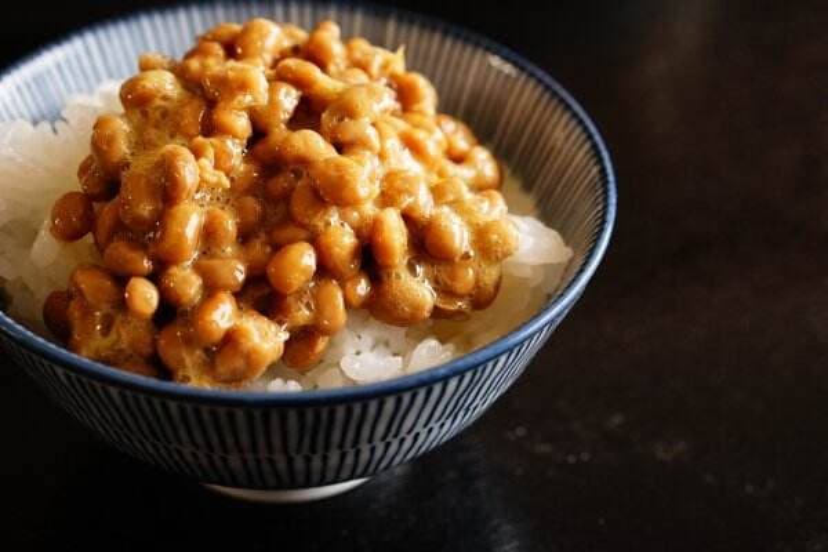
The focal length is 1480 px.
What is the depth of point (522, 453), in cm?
32.2
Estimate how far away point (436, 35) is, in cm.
35.2
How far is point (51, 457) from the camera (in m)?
0.312
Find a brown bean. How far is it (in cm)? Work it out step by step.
Pixel: (249, 349)
Edges: (218, 380), (273, 323)
Size in the image = √((273 - 218)² + (380 - 323)²) = 79 px
True size ≈ 1.4 cm
Distance = focal length × true size / size in the image = 1480 × 1.4 / 79 = 26.2 cm
